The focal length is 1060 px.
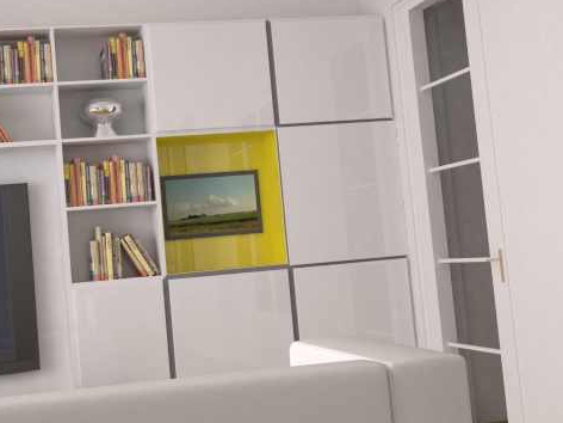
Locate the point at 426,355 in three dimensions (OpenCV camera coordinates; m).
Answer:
(0.32, 0.31, 2.37)

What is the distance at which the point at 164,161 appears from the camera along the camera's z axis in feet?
20.9

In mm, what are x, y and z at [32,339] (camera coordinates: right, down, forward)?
(-1420, 731, 6015)

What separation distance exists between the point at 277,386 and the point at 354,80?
4336 millimetres

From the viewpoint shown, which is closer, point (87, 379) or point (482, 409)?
point (87, 379)

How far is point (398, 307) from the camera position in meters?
6.38

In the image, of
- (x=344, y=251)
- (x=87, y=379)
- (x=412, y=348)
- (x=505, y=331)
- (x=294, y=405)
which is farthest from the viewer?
(x=344, y=251)

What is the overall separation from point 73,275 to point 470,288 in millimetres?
2341

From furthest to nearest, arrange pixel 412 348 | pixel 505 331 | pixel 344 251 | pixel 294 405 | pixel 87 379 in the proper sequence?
pixel 344 251 > pixel 87 379 > pixel 505 331 > pixel 412 348 > pixel 294 405

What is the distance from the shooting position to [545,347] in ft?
16.3

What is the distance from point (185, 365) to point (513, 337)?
6.11ft

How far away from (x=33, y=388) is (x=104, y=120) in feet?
5.24

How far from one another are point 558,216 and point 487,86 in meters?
0.85

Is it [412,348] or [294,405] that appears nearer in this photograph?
[294,405]

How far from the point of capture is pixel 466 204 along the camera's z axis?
20.9ft

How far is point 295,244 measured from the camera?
245 inches

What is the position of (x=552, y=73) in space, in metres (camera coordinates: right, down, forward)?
(1.19, -0.61, 4.68)

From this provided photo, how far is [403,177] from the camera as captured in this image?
21.0ft

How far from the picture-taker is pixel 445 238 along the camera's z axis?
240 inches

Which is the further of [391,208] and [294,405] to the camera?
[391,208]

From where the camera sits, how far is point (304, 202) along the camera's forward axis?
20.6 ft

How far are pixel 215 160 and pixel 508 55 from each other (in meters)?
2.08

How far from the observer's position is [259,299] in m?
6.16
